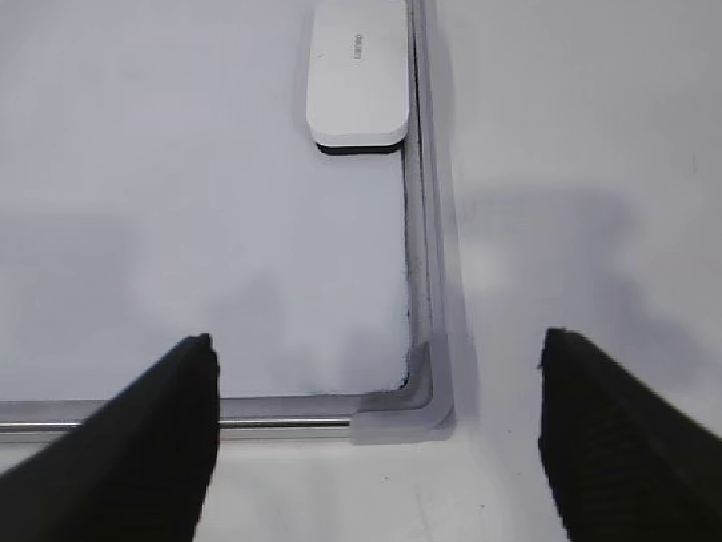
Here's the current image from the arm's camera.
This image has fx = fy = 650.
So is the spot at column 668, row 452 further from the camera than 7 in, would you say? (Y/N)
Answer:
N
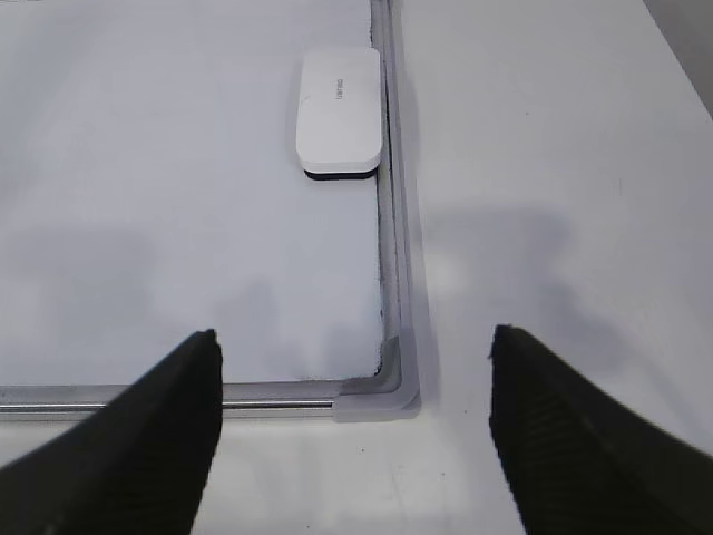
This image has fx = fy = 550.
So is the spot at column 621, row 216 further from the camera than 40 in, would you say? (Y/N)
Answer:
N
